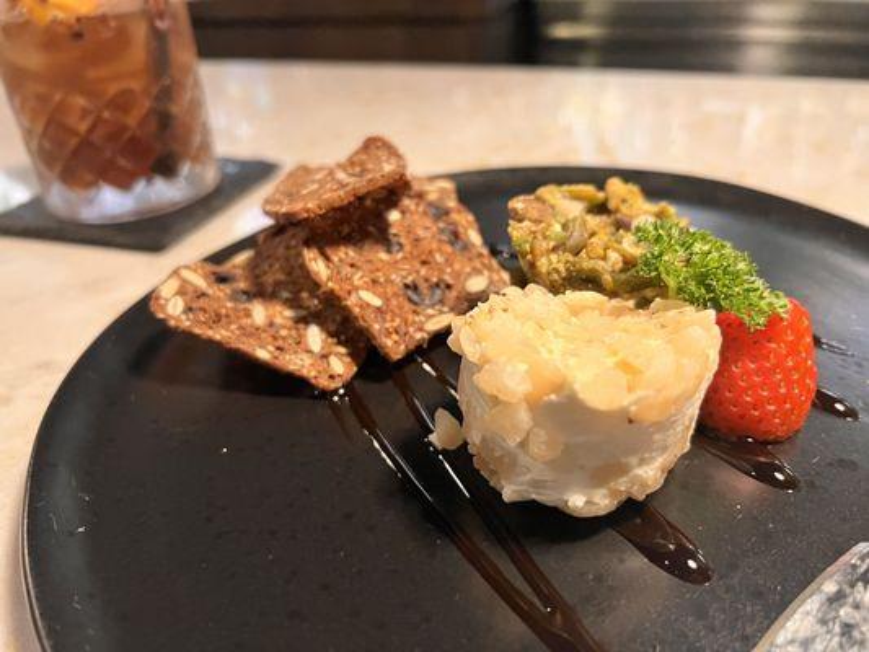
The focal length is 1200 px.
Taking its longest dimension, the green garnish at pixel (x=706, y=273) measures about 4.0 cm.
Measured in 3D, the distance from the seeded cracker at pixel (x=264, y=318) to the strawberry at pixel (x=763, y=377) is 13.0 cm.
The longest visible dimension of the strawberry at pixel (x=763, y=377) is 3.5 cm.
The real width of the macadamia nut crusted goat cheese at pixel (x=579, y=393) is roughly 6.2 cm.
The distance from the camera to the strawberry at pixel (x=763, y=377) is 28.6 cm.
